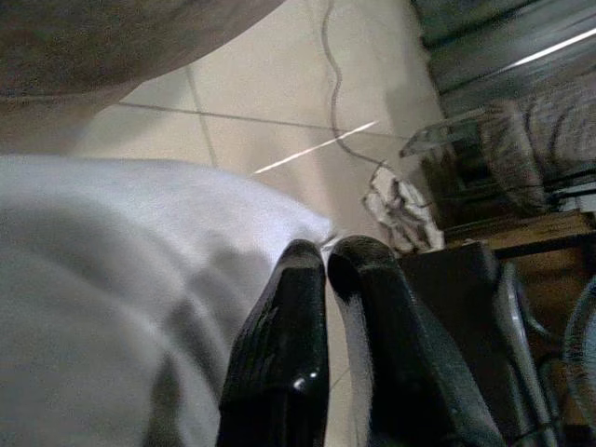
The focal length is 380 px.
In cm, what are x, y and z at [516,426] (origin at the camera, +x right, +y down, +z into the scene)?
(39.9, 37.5, 70.2)

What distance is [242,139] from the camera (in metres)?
0.78

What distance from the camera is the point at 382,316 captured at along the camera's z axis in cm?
6.6

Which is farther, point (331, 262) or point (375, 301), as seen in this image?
point (331, 262)

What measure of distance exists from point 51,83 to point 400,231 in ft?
3.72

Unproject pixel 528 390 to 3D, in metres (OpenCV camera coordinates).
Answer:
(0.435, 0.320, 0.723)

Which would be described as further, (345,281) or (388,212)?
(388,212)

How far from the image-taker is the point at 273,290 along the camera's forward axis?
0.250 ft

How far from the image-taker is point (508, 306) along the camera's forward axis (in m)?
0.73

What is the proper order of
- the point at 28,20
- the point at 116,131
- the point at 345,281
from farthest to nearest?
the point at 116,131 → the point at 28,20 → the point at 345,281

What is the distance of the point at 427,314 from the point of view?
0.07 metres

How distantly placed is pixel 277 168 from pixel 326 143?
9.75 inches

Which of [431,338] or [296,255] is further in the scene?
[296,255]

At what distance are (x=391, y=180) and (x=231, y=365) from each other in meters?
1.32

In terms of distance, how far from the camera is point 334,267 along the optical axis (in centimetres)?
9.3

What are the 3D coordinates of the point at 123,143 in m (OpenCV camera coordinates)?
(-0.260, -0.116, 0.561)

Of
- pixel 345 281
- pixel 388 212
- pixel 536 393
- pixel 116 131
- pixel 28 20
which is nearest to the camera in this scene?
pixel 345 281

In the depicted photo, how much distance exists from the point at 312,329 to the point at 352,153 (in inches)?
44.58

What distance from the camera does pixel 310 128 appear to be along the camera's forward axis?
0.99m

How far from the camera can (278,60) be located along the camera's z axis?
0.94m

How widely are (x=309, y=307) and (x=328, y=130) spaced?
1.03m

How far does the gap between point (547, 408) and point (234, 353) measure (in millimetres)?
878

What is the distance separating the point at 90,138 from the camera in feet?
1.72
